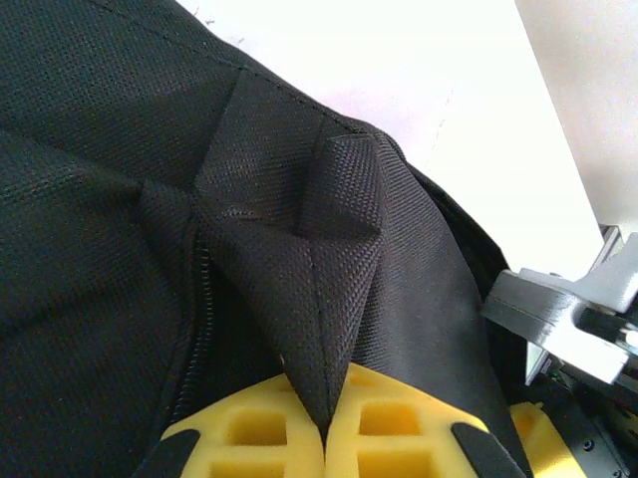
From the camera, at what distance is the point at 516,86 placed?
48.7 cm

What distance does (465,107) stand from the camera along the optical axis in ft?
1.400

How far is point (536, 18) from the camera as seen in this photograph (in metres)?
0.537

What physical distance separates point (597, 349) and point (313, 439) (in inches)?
4.62

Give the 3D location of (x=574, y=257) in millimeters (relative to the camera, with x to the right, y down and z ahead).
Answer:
(355, 29, 542)

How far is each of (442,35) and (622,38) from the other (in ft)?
0.880

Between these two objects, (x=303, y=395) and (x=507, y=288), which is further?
(x=507, y=288)

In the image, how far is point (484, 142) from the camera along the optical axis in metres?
0.442

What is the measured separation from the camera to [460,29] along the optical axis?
0.430 meters

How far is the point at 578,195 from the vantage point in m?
0.560

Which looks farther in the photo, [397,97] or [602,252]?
[602,252]

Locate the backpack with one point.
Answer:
(100, 199)

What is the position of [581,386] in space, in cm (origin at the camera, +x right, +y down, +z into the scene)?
(12.2, 7.0, 18.1)

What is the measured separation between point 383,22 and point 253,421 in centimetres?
38.4

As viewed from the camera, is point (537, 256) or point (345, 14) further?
point (537, 256)

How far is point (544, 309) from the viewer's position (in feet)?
0.461

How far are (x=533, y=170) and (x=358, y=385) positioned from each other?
507 mm

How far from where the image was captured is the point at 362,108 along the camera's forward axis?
345mm
